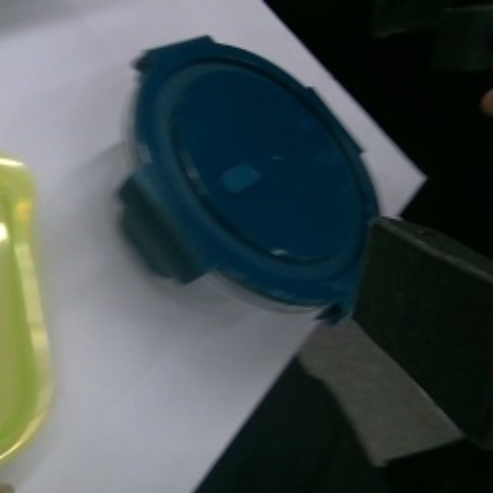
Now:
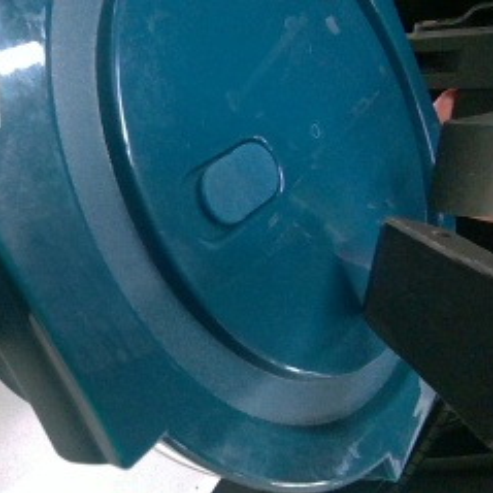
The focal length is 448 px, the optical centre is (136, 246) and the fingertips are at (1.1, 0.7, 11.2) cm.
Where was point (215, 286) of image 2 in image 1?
[233, 215]
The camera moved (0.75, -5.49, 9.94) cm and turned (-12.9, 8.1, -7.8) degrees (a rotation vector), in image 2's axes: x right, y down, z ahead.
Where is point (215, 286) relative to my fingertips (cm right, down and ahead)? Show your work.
In image 1: (233, 215)
Lens distortion: small
With the camera's turn undone = (233, 215) rotated by (12.9, -8.1, 7.8) degrees = (181, 122)
Parallax in y = 122 − 286 = -164 px
Pixels from centre = 122 − 246 = -124 px
Depth = (focal length × move down − pixels from centre × move ahead) / parallax = (448 × (-5.49) − (-124) × 9.94) / (-164) = (-2459.52 − (-1232.56)) / (-164) = -1226.96 / (-164) = 7.5 cm
Right of the camera = (x − centre x) × depth / focal length = (215 − 136) × 7.5 / 448 = 1.3 cm
Down from the camera = (y − centre y) × depth / focal length = (286 − 246) × 7.5 / 448 = 0.7 cm
Offset = (right, down, depth) − fingertips = (1.3, 0.7, 7.5) − (1.1, 0.7, 11.2) = (0.2, 0.0, -3.7) cm
Between the fingers? maybe
